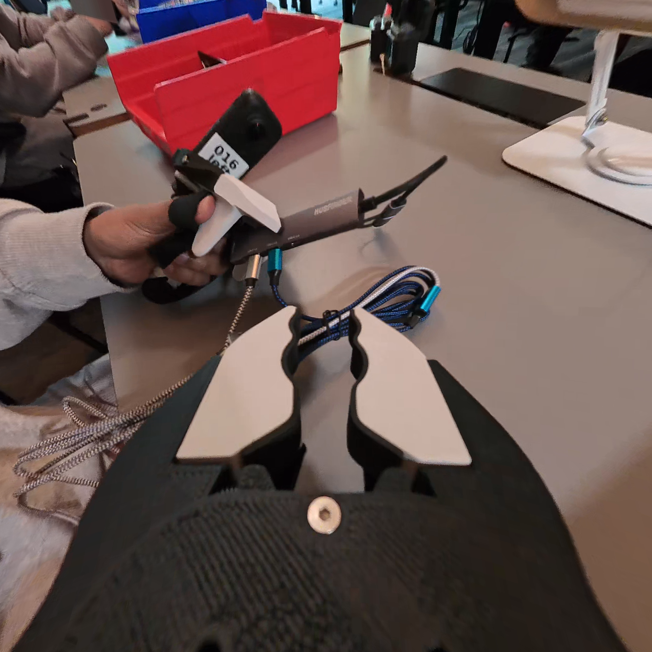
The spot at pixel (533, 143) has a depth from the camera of fourteen inches.
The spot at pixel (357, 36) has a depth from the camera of twenty-eight inches.
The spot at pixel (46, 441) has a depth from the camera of seven inches.
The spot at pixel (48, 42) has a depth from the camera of twenty-five inches.
